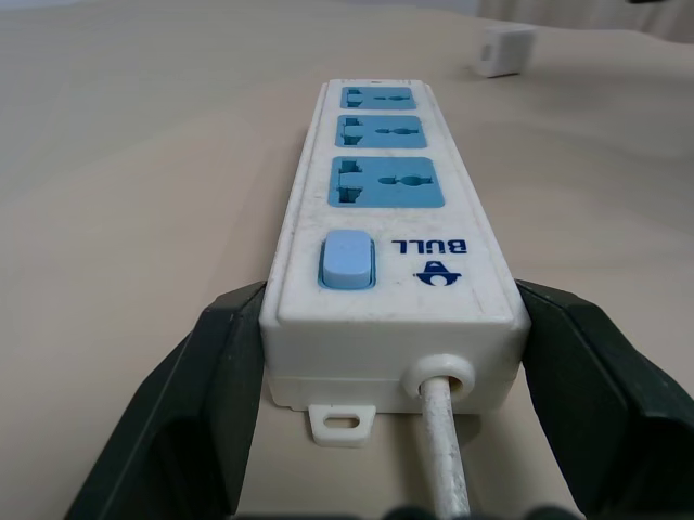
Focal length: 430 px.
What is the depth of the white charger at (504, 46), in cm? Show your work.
Real size ≈ 3.9 cm
Edges: (504, 25), (504, 75)
Size in the image = 75 − 25 = 50 px
Depth = focal length × real size ÷ size in the image = 430 × 3.9 ÷ 50 = 33.5 cm
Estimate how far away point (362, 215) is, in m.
0.118
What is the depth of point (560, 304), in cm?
8.0
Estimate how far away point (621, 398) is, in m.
0.061
